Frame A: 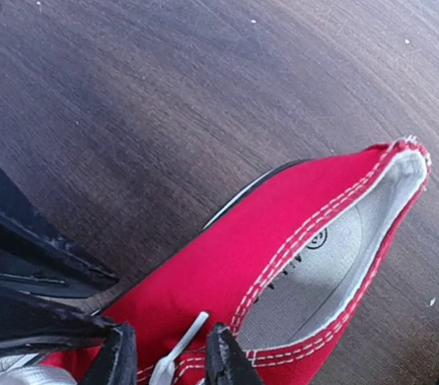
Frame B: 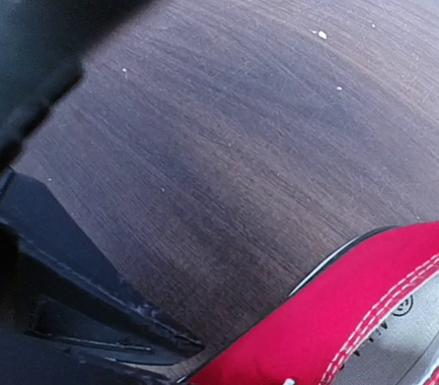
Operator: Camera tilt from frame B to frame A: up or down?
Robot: Down
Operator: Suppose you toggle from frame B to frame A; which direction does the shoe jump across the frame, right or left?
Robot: Left
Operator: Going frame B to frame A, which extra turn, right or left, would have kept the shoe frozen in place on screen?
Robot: Left
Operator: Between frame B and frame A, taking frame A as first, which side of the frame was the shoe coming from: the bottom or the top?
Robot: The top
